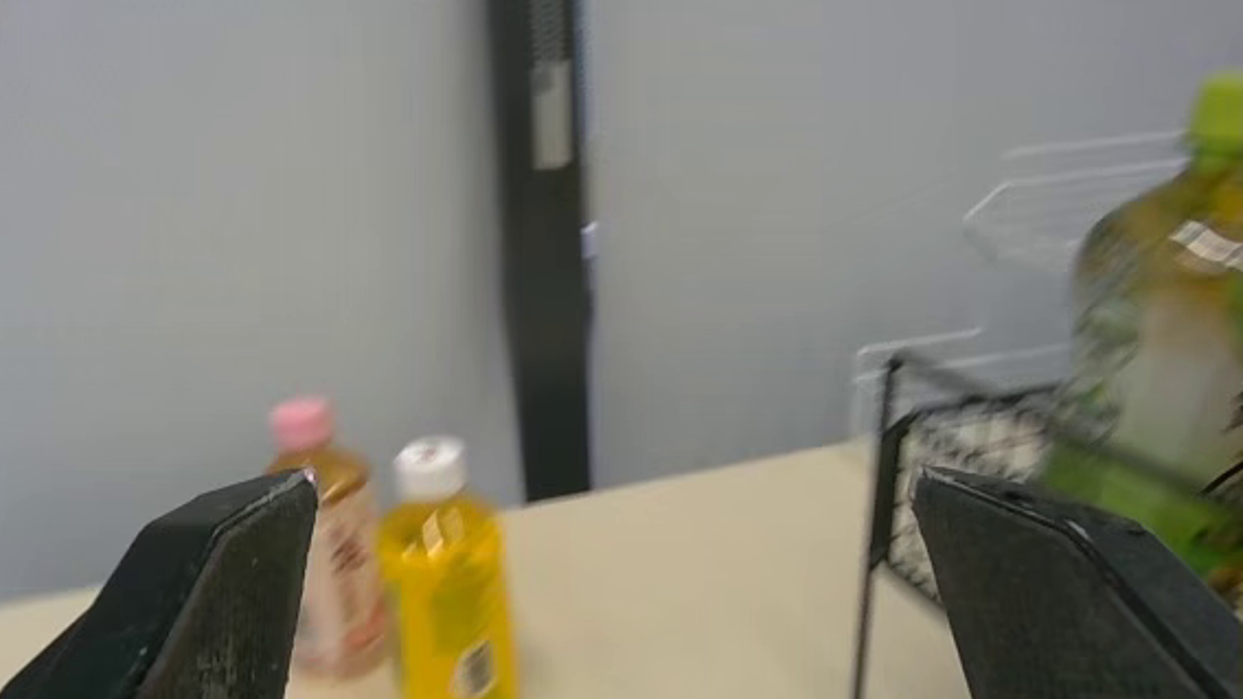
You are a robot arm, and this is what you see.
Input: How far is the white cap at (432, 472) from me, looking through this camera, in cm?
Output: 39.9 centimetres.
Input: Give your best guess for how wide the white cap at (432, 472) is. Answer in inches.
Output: 1.3 inches.
